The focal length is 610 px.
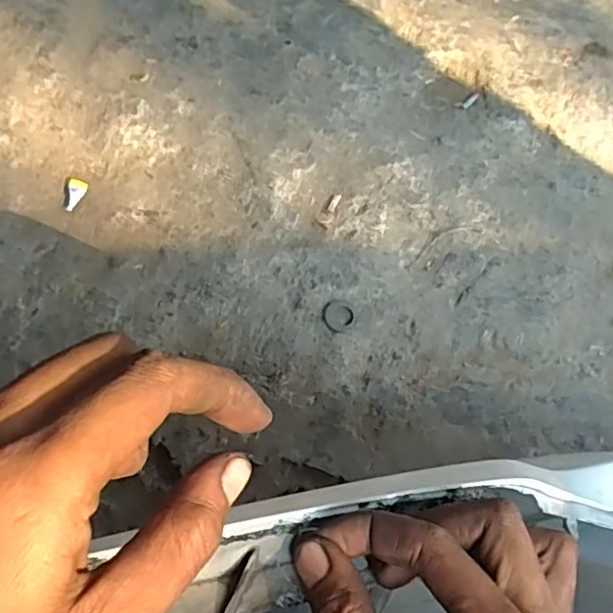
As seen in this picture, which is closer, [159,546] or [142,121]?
[159,546]

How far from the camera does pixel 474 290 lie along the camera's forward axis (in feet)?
2.620

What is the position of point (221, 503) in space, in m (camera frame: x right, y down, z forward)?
(-0.026, 0.060, 0.179)

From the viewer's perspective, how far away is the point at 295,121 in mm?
958

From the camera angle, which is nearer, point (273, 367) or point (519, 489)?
point (519, 489)

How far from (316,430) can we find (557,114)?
623mm

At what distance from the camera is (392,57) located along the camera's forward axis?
102.3 cm

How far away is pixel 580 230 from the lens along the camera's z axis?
0.853m

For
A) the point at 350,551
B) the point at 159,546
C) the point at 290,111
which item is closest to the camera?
the point at 159,546

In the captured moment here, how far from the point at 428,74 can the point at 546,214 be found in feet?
1.016

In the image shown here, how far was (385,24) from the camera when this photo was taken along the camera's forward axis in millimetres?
1055

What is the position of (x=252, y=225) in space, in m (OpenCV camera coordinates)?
(-0.073, -0.109, 0.866)

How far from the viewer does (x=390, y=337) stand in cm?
77.2

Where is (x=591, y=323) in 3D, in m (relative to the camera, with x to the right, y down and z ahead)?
(0.366, 0.022, 0.769)

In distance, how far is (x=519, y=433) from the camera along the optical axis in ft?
2.258

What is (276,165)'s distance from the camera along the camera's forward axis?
917 millimetres

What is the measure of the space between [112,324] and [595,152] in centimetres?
73.4

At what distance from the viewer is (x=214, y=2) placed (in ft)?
3.606

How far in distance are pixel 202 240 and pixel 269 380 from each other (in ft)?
0.772

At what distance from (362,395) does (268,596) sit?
0.507m

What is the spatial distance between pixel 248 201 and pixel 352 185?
0.151 metres

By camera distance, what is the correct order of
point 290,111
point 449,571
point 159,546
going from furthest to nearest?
1. point 290,111
2. point 449,571
3. point 159,546

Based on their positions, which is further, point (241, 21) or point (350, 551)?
point (241, 21)
